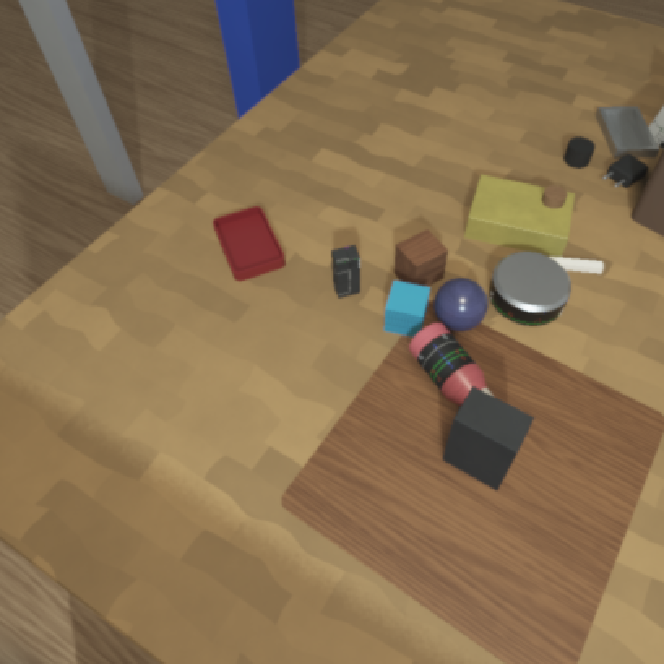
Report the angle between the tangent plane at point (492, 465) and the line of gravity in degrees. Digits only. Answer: 0
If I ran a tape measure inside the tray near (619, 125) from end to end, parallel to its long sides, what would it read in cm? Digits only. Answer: 8.6
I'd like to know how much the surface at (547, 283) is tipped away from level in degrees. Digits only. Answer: 0
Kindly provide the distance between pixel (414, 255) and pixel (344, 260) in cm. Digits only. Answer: 7.7
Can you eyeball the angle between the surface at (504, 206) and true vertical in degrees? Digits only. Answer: 90
